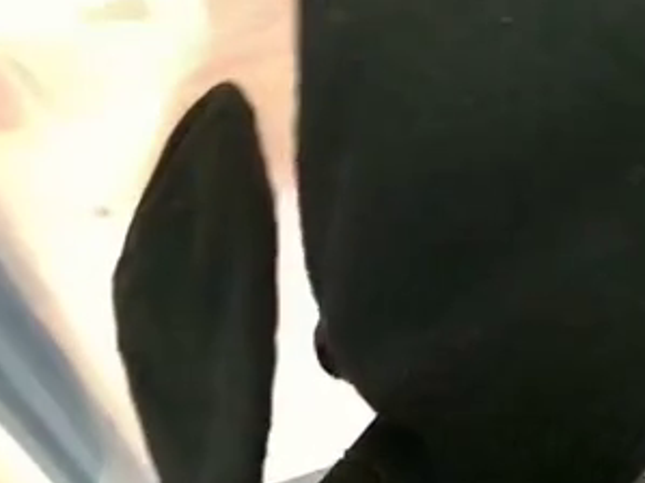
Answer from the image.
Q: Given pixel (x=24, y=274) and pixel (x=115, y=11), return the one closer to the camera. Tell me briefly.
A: Going with pixel (x=115, y=11).
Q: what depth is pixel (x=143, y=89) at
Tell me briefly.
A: Roughly 19.4 cm from the viewpoint.
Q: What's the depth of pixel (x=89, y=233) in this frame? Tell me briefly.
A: Roughly 21.7 cm.
